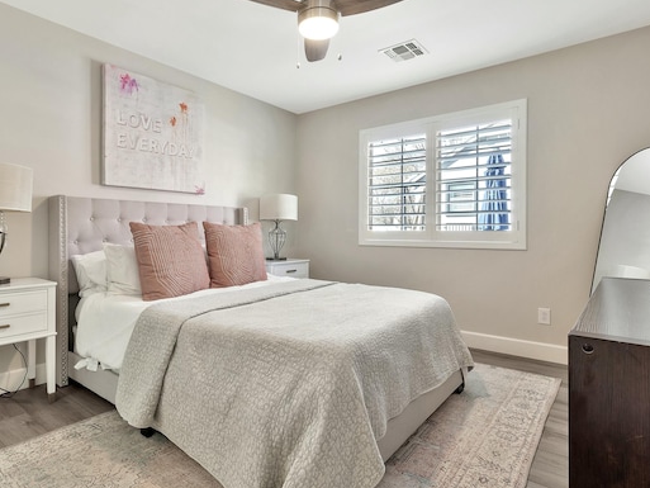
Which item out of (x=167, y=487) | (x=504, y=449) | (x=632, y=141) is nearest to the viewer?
(x=167, y=487)

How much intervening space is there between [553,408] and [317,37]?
2527 mm

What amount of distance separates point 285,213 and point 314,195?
0.63 m

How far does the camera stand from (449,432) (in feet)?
6.69

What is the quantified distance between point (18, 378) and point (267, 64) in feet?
9.76

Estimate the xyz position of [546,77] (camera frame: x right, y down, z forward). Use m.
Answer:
(1.74, -1.31, 3.17)

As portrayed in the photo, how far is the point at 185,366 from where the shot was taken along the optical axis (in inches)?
64.8

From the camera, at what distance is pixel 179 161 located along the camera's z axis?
10.7 feet

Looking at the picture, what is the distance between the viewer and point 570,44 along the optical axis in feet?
10.0

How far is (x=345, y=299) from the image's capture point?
7.37ft

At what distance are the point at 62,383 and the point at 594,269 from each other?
3.80 m

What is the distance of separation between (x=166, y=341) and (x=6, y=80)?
205 centimetres

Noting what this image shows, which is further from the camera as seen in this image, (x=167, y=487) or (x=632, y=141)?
(x=632, y=141)

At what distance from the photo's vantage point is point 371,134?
4067mm

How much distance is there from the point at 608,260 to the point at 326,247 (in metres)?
2.51

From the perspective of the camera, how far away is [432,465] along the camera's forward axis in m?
1.76

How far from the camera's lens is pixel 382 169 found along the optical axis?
4011 millimetres

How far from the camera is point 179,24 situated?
2552mm

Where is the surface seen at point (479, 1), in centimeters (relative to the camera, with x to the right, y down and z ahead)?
(94, -148, 242)

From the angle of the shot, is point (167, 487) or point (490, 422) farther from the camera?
point (490, 422)

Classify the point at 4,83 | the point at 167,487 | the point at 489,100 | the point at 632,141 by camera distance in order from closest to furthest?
1. the point at 167,487
2. the point at 4,83
3. the point at 632,141
4. the point at 489,100

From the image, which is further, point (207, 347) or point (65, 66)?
point (65, 66)

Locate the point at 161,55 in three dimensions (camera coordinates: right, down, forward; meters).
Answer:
(-1.33, -1.53, 2.99)
